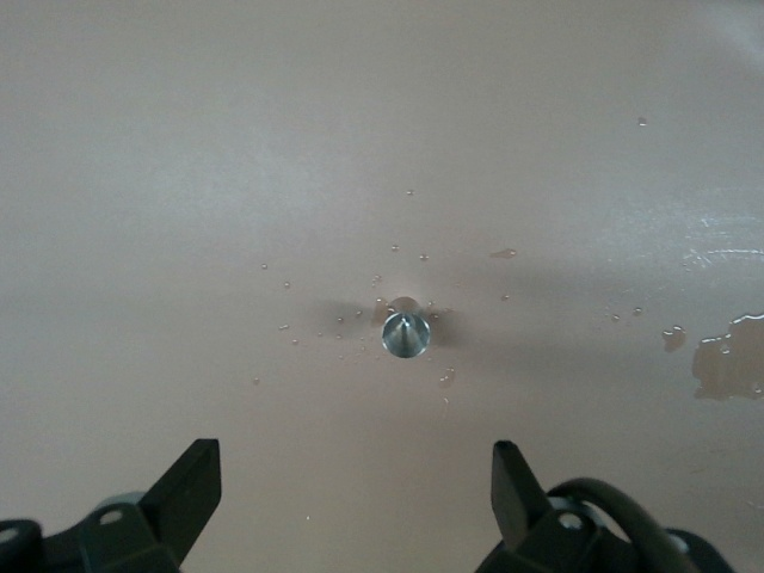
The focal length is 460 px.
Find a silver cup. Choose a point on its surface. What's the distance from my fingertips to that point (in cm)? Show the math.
Where the fingertips would meet: pixel (356, 466), depth ≈ 16.4 cm
Silver cup: pixel (405, 336), depth ≈ 46.3 cm
Forward = object depth - fingertip depth = 46.3 - 16.4 = 29.9 cm
Right of the fingertips ≈ 3.0 cm
Down from the fingertips ≈ -1.8 cm
Distance = √(forward² + right² + down²) = √(29.9² + 3.0² + (-1.8)²) = 30.1 cm
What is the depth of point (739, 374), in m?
0.578
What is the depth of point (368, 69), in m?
0.538
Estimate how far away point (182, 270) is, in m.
0.576
